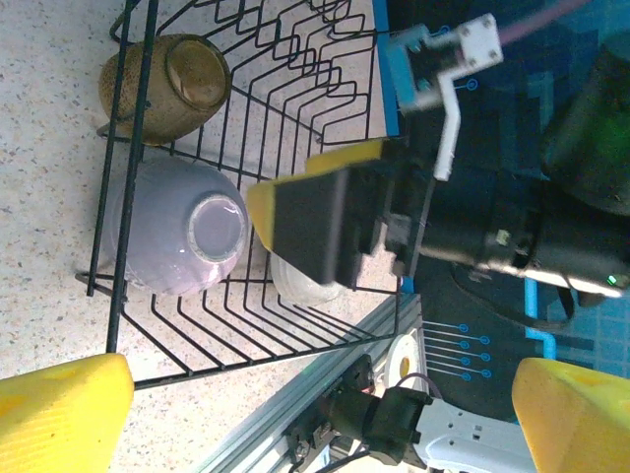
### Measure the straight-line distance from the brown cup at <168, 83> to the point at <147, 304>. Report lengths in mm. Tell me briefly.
Roughly 191 mm in a straight line.

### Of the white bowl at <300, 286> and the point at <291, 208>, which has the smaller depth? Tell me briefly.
The point at <291, 208>, by the look of it.

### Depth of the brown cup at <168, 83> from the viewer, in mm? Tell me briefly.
Estimated at 239 mm.

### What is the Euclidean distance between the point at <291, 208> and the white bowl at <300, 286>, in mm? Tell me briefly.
The distance is about 225 mm.

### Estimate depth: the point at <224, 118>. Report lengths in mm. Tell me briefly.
I'd estimate 393 mm.

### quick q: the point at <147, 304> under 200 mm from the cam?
nope

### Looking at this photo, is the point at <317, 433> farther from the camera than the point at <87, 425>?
yep

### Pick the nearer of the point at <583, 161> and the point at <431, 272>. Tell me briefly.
Pretty sure it's the point at <583, 161>.

